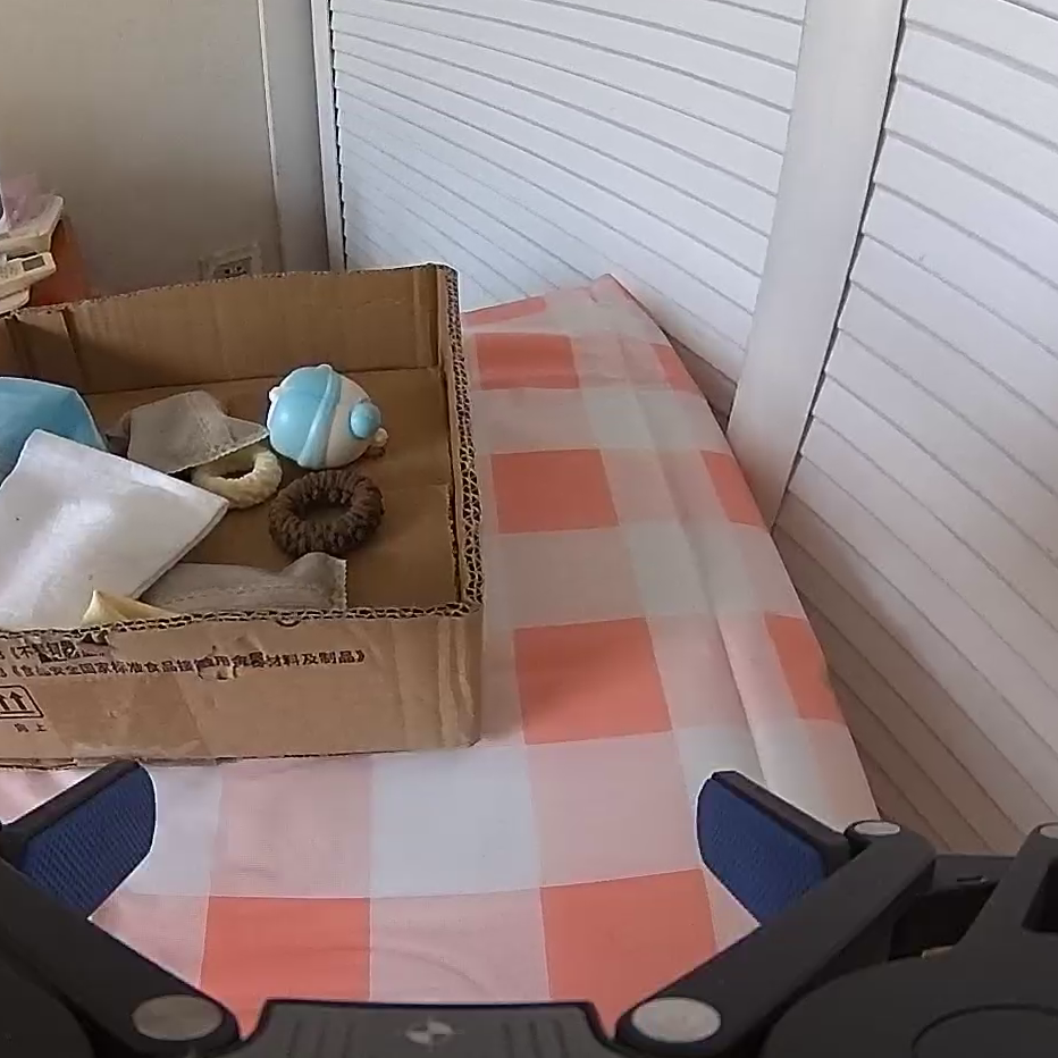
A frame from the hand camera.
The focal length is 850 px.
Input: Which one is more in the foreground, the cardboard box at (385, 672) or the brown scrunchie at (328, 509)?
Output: The cardboard box.
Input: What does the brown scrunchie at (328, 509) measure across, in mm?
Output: 48 mm.
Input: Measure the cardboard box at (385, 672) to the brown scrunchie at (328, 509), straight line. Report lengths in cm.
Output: 12.2 cm.
